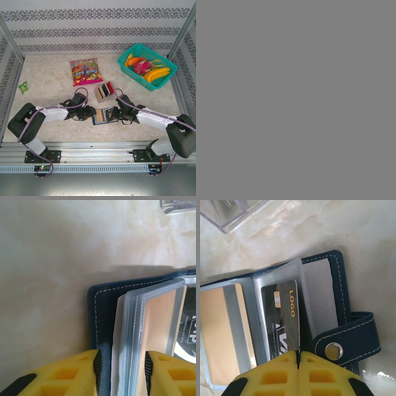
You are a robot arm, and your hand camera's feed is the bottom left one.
(1) Work out how far the gripper fingertips are from the open card holder near (x=101, y=314). Give it in inches. Roughly is fine. Just the number.
Solution: 1
